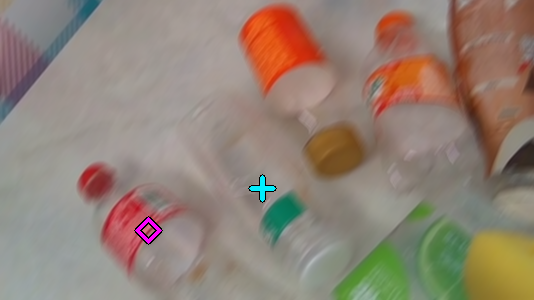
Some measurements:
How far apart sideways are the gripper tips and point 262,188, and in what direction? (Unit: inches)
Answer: right 1.1 inches
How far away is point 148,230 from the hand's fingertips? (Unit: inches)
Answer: approx. 9.9 inches
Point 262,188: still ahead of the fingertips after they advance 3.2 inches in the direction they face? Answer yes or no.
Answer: yes
